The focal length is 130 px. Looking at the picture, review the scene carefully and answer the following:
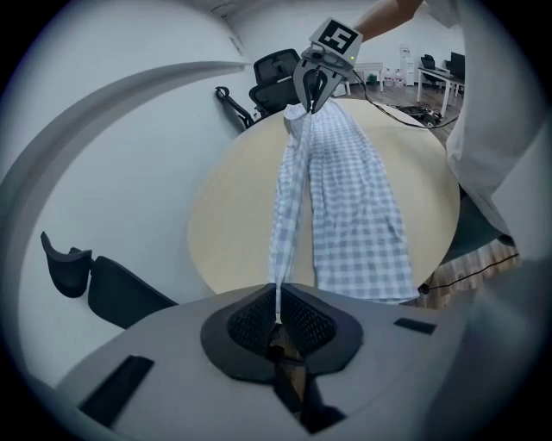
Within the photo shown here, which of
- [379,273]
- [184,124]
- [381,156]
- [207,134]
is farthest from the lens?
[207,134]

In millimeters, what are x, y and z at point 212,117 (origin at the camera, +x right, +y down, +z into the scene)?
(-673, -1082, 1076)

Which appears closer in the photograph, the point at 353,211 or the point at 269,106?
the point at 353,211

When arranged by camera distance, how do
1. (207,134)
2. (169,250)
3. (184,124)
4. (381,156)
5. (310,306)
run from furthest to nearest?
(207,134) > (184,124) > (169,250) > (381,156) > (310,306)

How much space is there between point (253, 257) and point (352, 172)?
30.1 centimetres

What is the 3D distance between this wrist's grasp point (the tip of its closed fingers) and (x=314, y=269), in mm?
121

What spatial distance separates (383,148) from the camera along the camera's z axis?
272 millimetres

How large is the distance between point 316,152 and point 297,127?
0.735 feet

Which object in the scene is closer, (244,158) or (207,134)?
(244,158)

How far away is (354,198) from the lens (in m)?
0.244

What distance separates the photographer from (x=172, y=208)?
2.185 feet

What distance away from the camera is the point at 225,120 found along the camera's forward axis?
1.284 m

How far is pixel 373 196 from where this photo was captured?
0.229 meters

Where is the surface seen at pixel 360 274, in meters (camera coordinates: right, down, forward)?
(0.133, 0.086, 0.179)

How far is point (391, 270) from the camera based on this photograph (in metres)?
0.160

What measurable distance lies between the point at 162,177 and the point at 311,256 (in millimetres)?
910

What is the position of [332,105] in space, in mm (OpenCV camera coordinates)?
(273, -567, 488)

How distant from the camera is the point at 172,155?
2.258 ft

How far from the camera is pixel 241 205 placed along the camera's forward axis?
367mm

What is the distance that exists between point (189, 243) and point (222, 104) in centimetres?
179.4

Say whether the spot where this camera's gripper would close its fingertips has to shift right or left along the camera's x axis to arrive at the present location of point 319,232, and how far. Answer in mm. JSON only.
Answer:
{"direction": "right", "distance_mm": 73}

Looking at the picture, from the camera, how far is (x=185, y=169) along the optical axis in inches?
30.91

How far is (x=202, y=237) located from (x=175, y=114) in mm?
1062

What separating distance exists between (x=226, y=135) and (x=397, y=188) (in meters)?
1.613

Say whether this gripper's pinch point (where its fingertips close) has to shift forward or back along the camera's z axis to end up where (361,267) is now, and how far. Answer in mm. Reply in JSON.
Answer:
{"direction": "forward", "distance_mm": 73}

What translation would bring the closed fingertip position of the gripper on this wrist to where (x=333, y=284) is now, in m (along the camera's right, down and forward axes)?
(0.083, 0.050, 0.078)

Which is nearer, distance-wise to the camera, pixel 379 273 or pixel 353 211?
pixel 379 273
